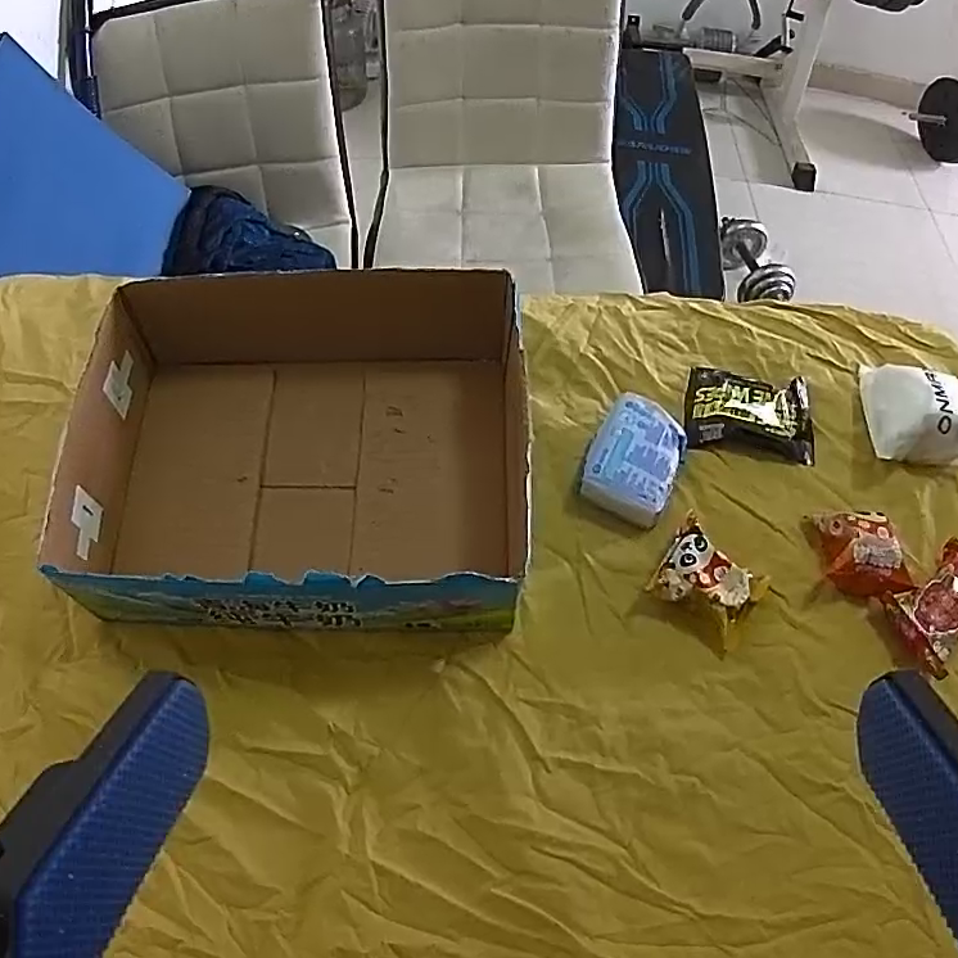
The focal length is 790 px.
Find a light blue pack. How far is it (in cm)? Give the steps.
Pixel: (632, 457)
Edges: (593, 437), (676, 481)
Span in pixels = sqrt((676 - 593)^2 + (481 - 437)^2) = 94 px
True span ≈ 7.5 cm
Depth = focal length * true span / span in pixels = 790 * 7.5 / 94 = 63.0 cm
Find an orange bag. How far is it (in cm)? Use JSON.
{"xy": [863, 555], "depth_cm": 57.0}
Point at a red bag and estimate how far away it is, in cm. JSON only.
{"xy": [947, 606], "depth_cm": 56.4}
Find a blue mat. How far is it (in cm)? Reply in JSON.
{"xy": [39, 181], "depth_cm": 80.8}
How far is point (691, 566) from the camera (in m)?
0.567
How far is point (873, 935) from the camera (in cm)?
45.0
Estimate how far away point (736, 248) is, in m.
1.789
